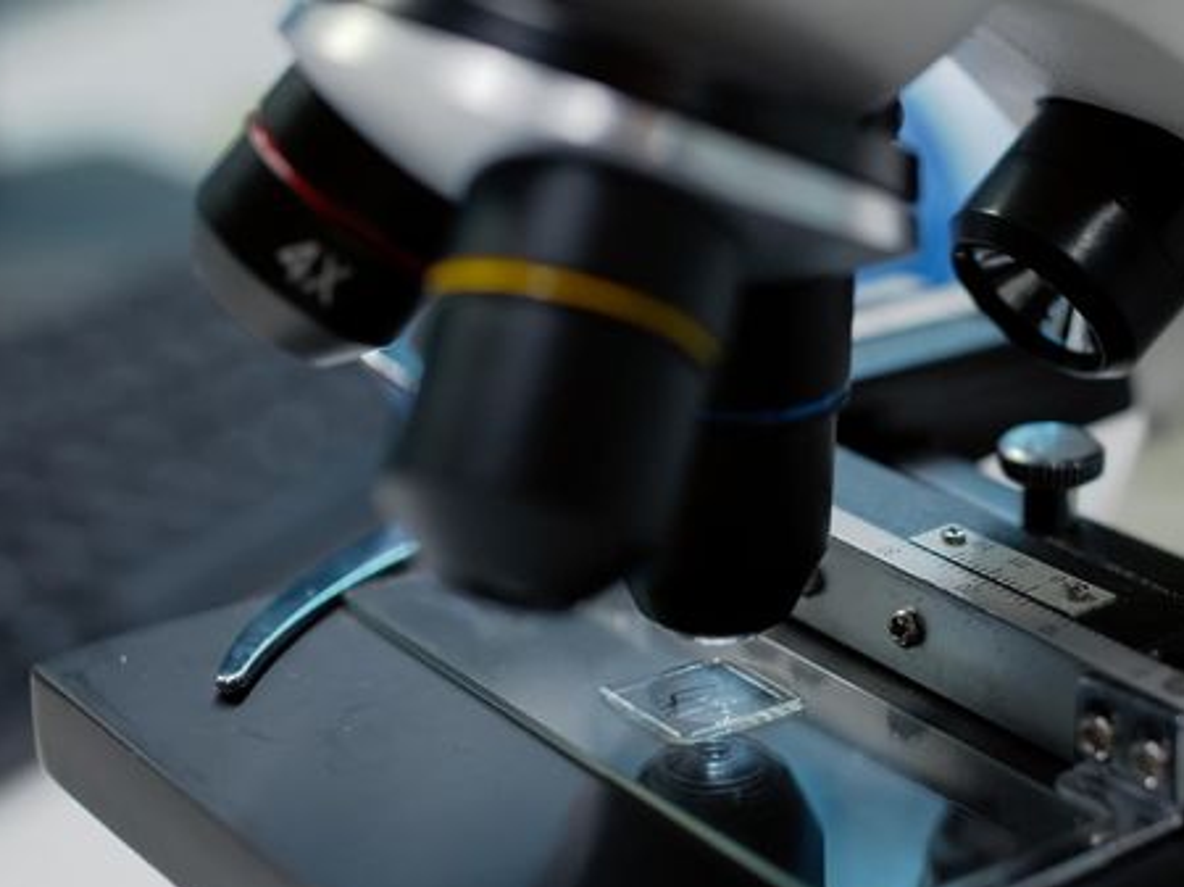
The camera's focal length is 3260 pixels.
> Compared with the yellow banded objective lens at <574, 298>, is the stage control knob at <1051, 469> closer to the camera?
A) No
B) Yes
A)
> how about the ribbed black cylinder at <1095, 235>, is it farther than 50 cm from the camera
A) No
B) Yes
A)
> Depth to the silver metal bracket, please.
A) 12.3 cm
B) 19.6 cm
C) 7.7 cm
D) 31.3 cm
D)
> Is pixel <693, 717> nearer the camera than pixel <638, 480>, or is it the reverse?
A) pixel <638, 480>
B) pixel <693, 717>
A)
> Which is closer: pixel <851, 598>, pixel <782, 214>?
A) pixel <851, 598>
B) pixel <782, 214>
B)
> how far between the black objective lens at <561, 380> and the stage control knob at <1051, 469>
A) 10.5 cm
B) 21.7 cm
A)
